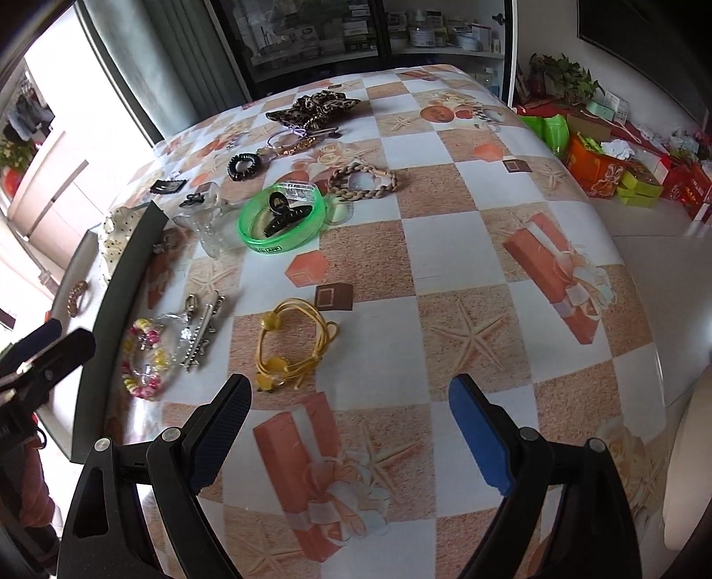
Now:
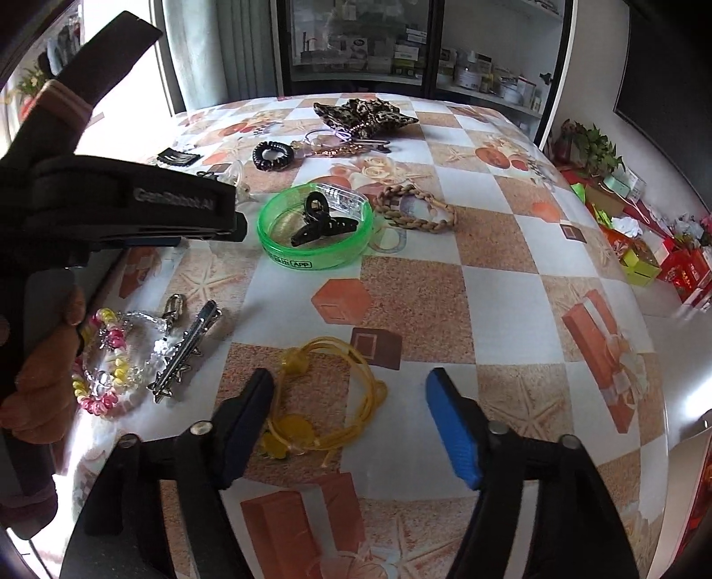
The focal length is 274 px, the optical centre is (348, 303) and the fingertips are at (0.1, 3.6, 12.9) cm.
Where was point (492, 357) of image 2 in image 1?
[431, 287]
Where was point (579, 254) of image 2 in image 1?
[523, 184]
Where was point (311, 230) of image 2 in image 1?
[277, 221]
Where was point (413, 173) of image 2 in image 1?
[360, 150]
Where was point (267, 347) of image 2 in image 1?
[258, 313]
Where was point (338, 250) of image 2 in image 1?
[298, 231]
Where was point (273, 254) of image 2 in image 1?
[253, 247]
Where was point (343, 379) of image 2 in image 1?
[312, 324]
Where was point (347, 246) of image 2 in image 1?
[305, 226]
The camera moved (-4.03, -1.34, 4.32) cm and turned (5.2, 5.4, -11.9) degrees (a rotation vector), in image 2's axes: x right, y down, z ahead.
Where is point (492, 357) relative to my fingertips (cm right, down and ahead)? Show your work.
In image 1: (431, 287)
Lens distortion: too large to triangulate
Depth ≈ 12.8 cm
Right of the camera ≈ 7.5 cm
Down from the camera ≈ 2.8 cm
Offset = (right, down, depth) - fingertips = (7.5, 2.8, 12.8) - (0.1, 3.6, 12.9) = (7.4, -0.8, -0.1) cm
Would the fingertips close on that exact spot? no
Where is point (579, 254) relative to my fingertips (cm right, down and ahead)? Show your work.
In image 1: (523, 184)
Lens distortion: too large to triangulate
Depth ≈ 16.2 cm
Right of the camera ≈ 18.9 cm
Down from the camera ≈ -4.0 cm
Offset = (right, down, depth) - fingertips = (18.9, -4.0, 16.2) - (0.1, 3.6, 12.9) = (18.8, -7.6, 3.3) cm
Would the fingertips close on that exact spot? no
